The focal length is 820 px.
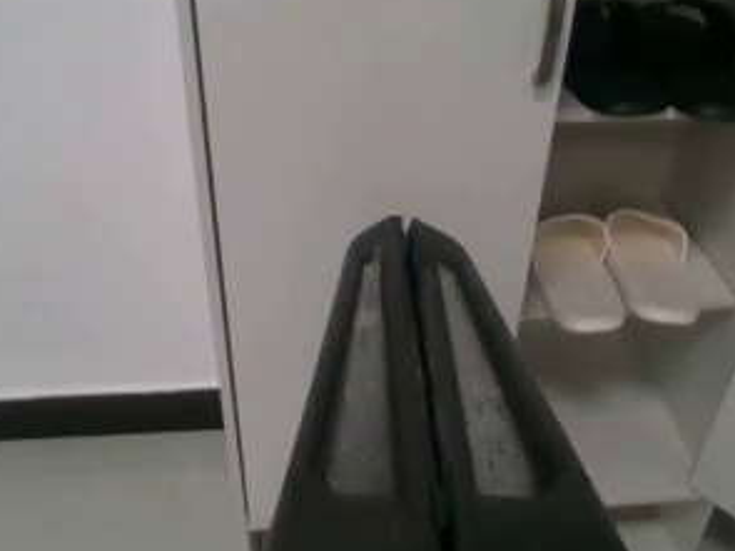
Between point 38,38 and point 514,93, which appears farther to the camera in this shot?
point 38,38

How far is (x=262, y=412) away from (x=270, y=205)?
220 millimetres

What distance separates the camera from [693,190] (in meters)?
0.930

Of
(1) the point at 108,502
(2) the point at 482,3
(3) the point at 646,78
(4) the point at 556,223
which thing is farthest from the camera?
(1) the point at 108,502

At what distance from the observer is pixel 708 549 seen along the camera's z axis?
1.050 m

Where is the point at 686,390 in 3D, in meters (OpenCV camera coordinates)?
(0.368, 0.133, 0.961)

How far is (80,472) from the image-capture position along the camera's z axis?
3.532 ft

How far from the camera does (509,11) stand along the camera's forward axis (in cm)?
54.6

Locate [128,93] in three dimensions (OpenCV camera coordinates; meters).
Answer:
(-0.250, -0.190, 0.845)

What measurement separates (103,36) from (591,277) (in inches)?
21.62

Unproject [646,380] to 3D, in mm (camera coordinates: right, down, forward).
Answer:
(353, 133, 1053)

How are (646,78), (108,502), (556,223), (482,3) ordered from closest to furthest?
(482,3) < (646,78) < (556,223) < (108,502)

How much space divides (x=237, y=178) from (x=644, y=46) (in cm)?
40.7

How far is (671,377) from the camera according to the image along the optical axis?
100.1cm

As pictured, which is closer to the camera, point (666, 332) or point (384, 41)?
point (384, 41)

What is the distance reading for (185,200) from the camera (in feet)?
2.995

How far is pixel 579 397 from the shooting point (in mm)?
1026

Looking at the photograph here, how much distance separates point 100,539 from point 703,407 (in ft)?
2.411

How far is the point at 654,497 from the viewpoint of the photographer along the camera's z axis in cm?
92.7

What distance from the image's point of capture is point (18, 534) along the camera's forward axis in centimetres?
101.0

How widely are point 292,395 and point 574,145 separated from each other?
450mm

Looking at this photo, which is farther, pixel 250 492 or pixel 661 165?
pixel 661 165

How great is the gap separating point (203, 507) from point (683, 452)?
596 millimetres
